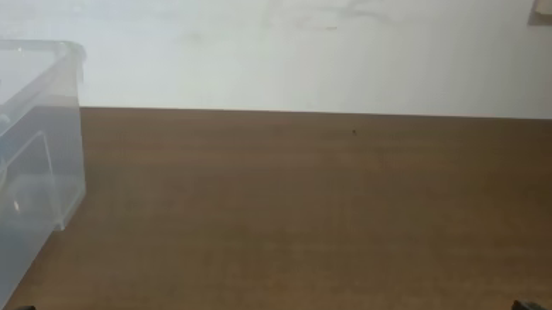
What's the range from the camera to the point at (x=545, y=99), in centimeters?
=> 62.1 cm, roughly.
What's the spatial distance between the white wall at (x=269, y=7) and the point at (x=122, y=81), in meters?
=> Looks like 0.218 m.
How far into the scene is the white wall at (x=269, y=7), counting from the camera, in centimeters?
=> 56.4 cm or so.
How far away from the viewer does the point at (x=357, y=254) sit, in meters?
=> I'd estimate 0.378 m.
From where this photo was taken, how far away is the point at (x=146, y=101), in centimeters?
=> Roughly 62.4 cm.
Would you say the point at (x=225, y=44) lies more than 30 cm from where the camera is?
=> Yes.
